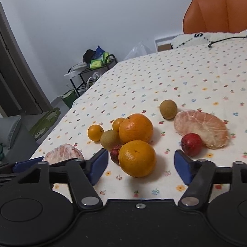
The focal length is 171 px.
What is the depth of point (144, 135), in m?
0.199
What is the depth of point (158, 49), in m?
1.624
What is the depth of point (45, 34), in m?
1.909
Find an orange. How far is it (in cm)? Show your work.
Location: (137, 158)
Opposite edges: (118, 159), (156, 159)
Apparent size = 156 - 118 = 38 px
Actual size: about 3.8 cm
Depth = focal length * actual size / apparent size = 171 * 3.8 / 38 = 17.1 cm
